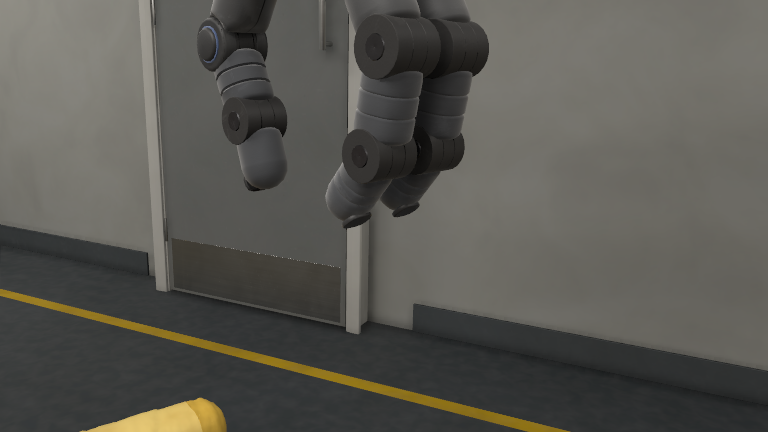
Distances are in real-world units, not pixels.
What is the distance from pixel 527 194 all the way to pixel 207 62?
1771 millimetres

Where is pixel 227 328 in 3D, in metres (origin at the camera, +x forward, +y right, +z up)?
(2.284, -0.535, -0.384)

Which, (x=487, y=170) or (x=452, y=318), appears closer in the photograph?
(x=487, y=170)

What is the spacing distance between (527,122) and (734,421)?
98.7 cm

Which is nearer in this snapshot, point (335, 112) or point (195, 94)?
point (335, 112)

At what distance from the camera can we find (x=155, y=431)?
0.281 meters

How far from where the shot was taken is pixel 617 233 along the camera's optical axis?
194.1cm

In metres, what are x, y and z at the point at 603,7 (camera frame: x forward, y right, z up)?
(1.833, 0.602, 0.572)

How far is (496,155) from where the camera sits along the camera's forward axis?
2049 millimetres

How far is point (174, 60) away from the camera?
7.808 feet

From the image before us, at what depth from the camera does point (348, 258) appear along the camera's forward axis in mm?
2218

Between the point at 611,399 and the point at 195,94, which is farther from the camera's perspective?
the point at 195,94

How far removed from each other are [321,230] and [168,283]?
0.757 meters

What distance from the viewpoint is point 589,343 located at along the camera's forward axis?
6.671 ft

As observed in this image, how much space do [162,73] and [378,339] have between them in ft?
4.027

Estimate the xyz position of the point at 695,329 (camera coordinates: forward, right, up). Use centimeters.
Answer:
(190.2, 88.6, -32.3)

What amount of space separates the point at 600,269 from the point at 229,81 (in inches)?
71.39

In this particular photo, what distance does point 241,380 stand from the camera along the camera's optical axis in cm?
192.6

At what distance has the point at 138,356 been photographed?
2061 millimetres

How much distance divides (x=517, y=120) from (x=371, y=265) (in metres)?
0.714

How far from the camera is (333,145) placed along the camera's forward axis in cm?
217.0

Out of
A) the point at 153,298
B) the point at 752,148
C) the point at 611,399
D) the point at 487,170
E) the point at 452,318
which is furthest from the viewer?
the point at 153,298

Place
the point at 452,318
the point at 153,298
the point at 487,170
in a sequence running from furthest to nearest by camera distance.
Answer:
the point at 153,298, the point at 452,318, the point at 487,170
